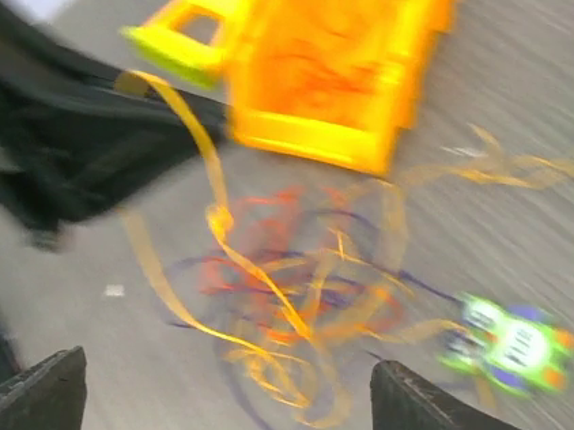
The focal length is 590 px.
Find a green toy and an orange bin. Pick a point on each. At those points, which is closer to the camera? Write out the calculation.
Green toy: pixel (512, 347), depth ~ 35.8 cm
Orange bin: pixel (324, 75), depth ~ 47.9 cm
Comparison: 35.8 < 47.9
Closer: green toy
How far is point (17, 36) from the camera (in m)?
0.24
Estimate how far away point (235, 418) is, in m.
0.42
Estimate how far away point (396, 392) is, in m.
0.13
